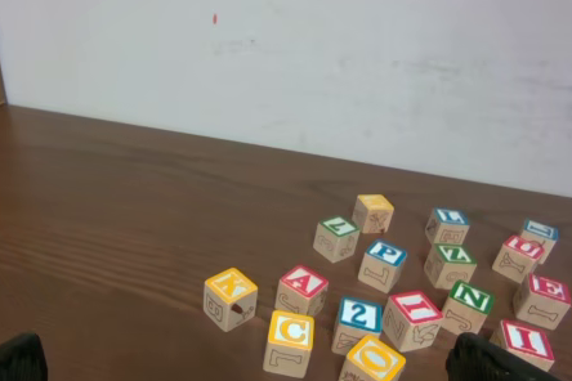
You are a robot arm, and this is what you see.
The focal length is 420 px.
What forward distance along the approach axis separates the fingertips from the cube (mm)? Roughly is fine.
192 millimeters
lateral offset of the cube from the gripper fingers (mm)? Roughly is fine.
right: 47 millimeters
